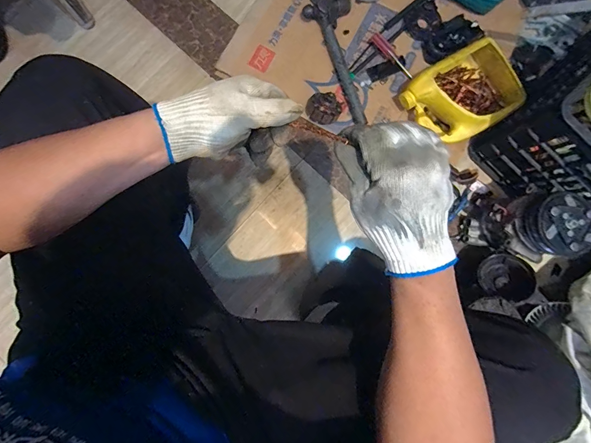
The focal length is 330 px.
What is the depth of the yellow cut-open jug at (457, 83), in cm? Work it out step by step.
Edges: (415, 121), (511, 66)
Actual span ≈ 25.1 cm
Span in pixels = √((511 - 415)² + (121 - 66)²) = 111 px
Depth = focal length × actual span / span in pixels = 330 × 25.1 / 111 = 74.6 cm
